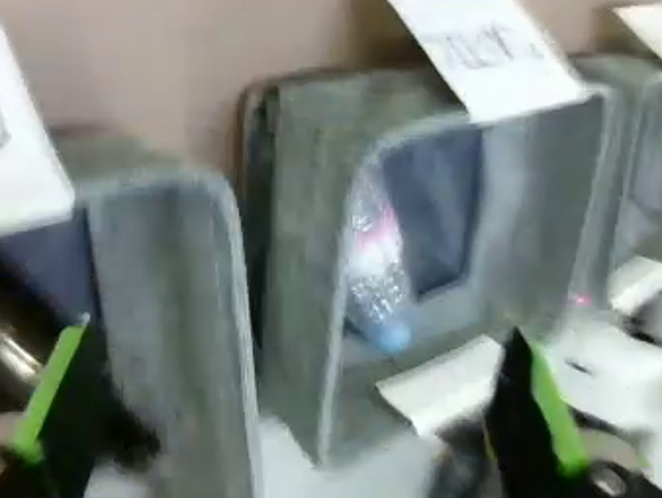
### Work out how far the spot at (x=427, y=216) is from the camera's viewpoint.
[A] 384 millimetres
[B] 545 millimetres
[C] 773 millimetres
[B]

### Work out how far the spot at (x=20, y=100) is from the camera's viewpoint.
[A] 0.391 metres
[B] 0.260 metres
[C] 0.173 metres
[B]

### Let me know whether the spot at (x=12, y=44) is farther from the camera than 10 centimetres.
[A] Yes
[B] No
[A]

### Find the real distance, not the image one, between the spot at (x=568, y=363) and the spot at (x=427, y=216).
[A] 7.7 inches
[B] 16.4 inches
[B]

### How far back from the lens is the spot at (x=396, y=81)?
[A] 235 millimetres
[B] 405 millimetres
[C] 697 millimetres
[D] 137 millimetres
[B]

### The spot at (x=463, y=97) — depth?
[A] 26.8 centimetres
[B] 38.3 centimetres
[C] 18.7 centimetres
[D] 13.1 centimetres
[B]

